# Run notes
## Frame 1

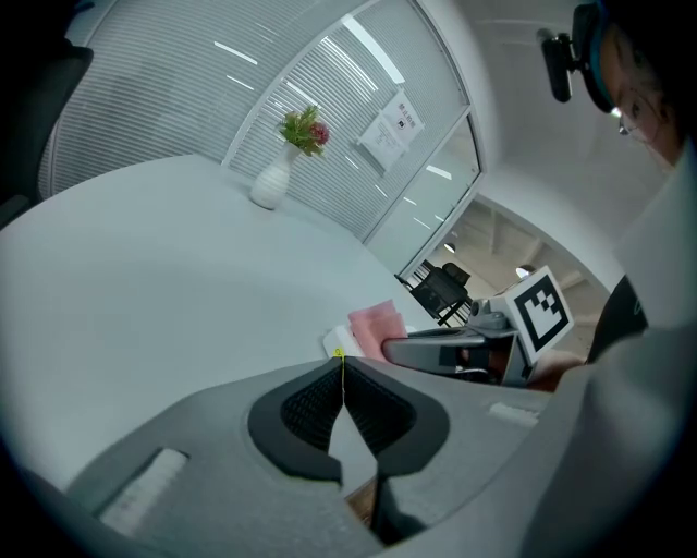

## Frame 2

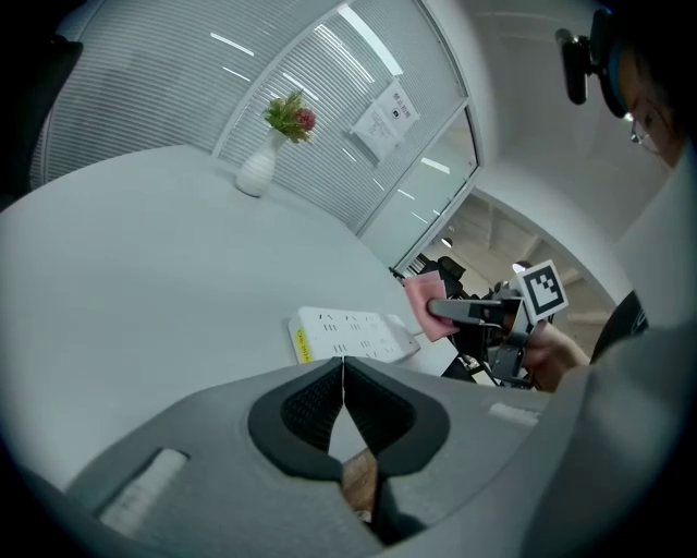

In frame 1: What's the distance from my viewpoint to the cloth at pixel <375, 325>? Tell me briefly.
Maybe 183 millimeters.
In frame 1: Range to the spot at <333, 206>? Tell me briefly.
1069 millimeters from the camera.
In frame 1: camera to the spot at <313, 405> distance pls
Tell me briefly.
69 millimeters, roughly.
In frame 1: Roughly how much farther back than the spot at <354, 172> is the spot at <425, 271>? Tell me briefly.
About 1354 millimeters.
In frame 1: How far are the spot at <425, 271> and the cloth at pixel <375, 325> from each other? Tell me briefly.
~2439 millimeters
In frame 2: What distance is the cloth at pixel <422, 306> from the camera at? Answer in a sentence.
It's roughly 241 millimeters from the lens.
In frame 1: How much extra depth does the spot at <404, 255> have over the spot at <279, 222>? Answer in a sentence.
It's 1579 millimeters deeper.
